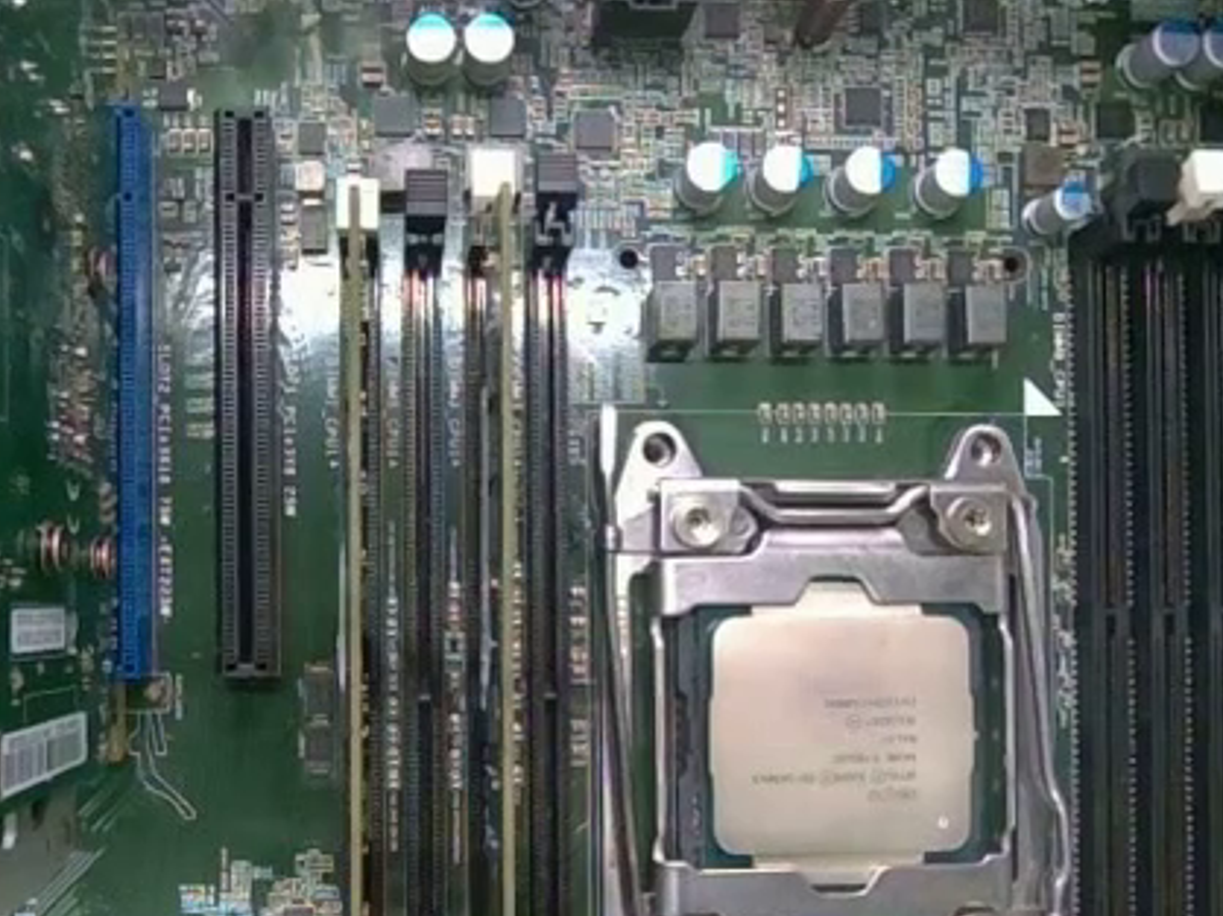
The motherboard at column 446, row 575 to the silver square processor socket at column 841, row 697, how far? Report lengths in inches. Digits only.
2.6
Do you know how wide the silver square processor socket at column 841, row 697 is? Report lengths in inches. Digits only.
1.7
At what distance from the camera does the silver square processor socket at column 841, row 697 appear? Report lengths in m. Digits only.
0.188
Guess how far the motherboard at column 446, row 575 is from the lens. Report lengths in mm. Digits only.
190
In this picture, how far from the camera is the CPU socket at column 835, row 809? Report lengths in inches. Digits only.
7.4
